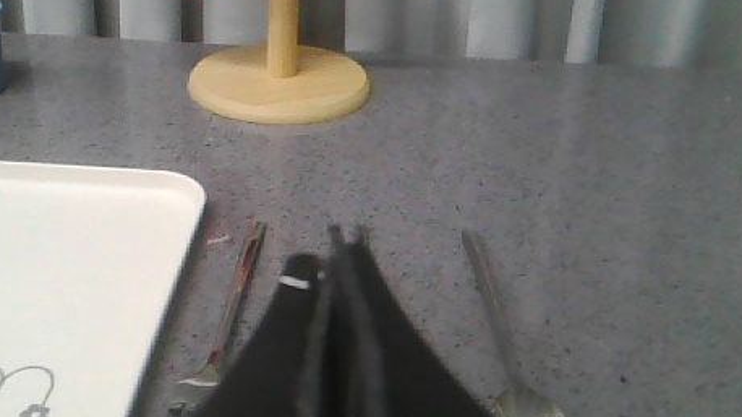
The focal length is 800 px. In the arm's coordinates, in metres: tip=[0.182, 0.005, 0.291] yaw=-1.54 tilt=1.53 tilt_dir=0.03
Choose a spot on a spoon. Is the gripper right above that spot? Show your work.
Spoon: at (512, 364)
Spot straight below the gripper: below the image
Offset right in the image ≈ 0.080 m
Offset up in the image ≈ 0.197 m
Image right, in the arm's axes = (cos(yaw), sin(yaw)) = (cos(-1.54), sin(-1.54)) = (0.031, -1.000)
Image up, in the arm's axes = (-sin(yaw), cos(yaw)) = (1.000, 0.031)
Move = offset right × image right + offset up × image up = 0.080 × (0.031, -1.000) + 0.197 × (1.000, 0.031) = (0.199, -0.074) m
Goal = tip + move = (0.182, 0.005) + (0.199, -0.074) = (0.381, -0.069) m
Length of the move = √(0.199² + (-0.074)²) = 0.212 m
Lined up (within 0.02 m)? 0.212 ≥ 0.02, so no
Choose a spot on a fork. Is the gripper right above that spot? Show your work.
Fork: at (227, 315)
Spot straight below the gripper: below the image
Offset right in the image ≈ -0.053 m
Offset up in the image ≈ 0.224 m
Image right, in the arm's axes = (cos(yaw), sin(yaw)) = (cos(-1.54), sin(-1.54)) = (0.031, -1.000)
Image up, in the arm's axes = (-sin(yaw), cos(yaw)) = (1.000, 0.031)
Move = offset right × image right + offset up × image up = -0.053 × (0.031, -1.000) + 0.224 × (1.000, 0.031) = (0.222, 0.060) m
Goal = tip + move = (0.182, 0.005) + (0.222, 0.060) = (0.404, 0.065) m
Length of the move = √(0.222² + 0.060²) = 0.230 m
Lined up (within 0.02 m)? 0.230 ≥ 0.02, so no
